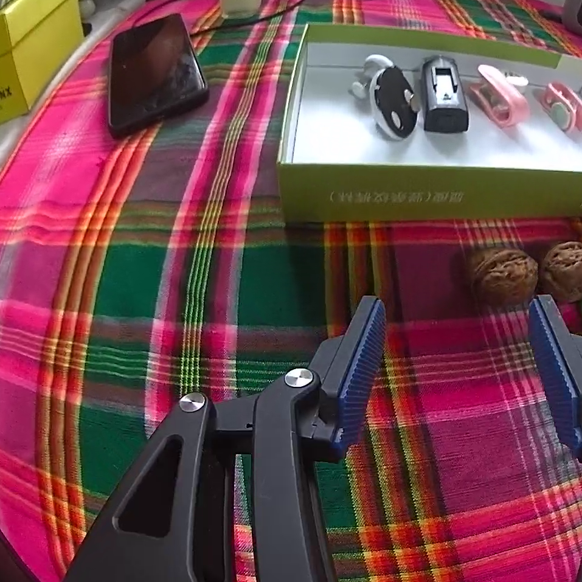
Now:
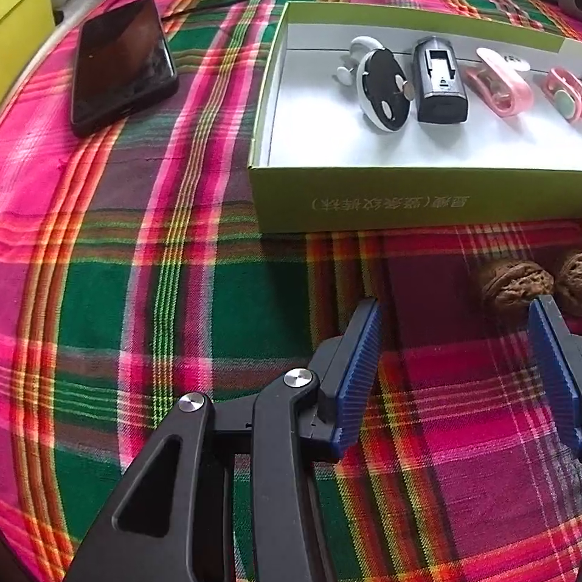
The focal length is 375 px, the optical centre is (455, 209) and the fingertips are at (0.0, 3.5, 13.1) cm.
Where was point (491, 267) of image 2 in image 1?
[481, 253]
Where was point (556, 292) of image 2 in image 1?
[540, 278]
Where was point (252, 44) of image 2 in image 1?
[275, 60]
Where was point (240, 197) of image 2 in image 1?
[267, 192]
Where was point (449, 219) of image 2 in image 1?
[448, 213]
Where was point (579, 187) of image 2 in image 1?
[567, 186]
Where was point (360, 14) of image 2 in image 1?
[373, 35]
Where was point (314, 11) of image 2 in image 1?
[331, 32]
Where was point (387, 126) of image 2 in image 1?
[396, 134]
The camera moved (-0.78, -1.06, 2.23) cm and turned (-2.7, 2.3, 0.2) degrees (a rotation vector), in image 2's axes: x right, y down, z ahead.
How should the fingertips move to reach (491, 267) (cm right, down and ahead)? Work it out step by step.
Match in image 1: (481, 253)
Lens distortion: small
Without the rotation = (481, 253) rotated by (2.7, -2.3, -0.2) degrees = (466, 235)
Disparity in y = 235 - 267 = -32 px
Pixels from centre = 235 - 209 = 26 px
Depth = (focal length * move down - pixels from centre * move ahead) / disparity = (375 * (-1.06) - 26 * 2.23) / (-32) = (-397.5 - 57.98) / (-32) = -455.48 / (-32) = 14.2 cm
Right of the camera = (x - centre x) * depth / focal length = (491 - 455) * 14.2 / 375 = 1.4 cm
Down from the camera = (y - centre y) * depth / focal length = (267 - 209) * 14.2 / 375 = 2.2 cm
Offset = (right, down, depth) - fingertips = (1.4, 2.2, 14.2) - (0.0, 3.5, 13.1) = (1.4, -1.3, 1.1) cm
Would the fingertips close on that exact spot? maybe
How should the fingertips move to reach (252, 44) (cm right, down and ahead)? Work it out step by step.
Match in image 1: (275, 60)
Lens distortion: too large to triangulate
Depth ≈ 20.9 cm
Right of the camera ≈ -13.8 cm
Down from the camera ≈ -11.2 cm
Offset = (right, down, depth) - fingertips = (-13.8, -11.2, 20.9) - (0.0, 3.5, 13.1) = (-13.8, -14.7, 7.8) cm
Would the fingertips close on that exact spot? no
